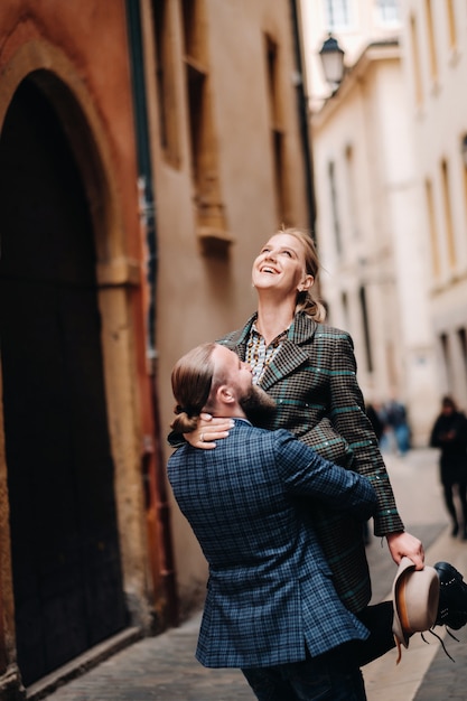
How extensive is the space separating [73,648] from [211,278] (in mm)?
4581

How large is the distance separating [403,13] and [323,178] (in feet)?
48.3

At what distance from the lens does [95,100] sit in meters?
8.86

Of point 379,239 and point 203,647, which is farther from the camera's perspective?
point 379,239

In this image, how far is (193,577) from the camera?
10.2 meters

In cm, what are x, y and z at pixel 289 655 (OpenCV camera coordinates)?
(16, 90, 388)

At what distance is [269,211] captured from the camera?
554 inches

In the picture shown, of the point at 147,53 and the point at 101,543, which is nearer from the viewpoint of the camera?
the point at 101,543

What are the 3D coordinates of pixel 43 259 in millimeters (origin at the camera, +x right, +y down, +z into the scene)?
(-1159, -556, 8016)

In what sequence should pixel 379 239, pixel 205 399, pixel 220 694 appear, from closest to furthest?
pixel 205 399
pixel 220 694
pixel 379 239

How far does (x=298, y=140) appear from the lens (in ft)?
53.6

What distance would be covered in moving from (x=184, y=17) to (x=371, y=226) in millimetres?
28157

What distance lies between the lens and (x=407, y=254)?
36.6 m

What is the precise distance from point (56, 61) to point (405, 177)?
98.8 ft

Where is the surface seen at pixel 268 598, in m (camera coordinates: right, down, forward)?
(0.10, 0.74, 3.92)

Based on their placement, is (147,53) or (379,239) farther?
(379,239)

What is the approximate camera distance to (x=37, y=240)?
26.1 feet

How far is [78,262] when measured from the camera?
28.6ft

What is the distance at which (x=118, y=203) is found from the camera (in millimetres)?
9070

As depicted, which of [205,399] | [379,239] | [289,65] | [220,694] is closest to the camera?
[205,399]

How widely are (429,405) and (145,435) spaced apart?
2613 cm

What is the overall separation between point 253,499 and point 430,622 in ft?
2.18

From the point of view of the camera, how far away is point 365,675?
7117 mm
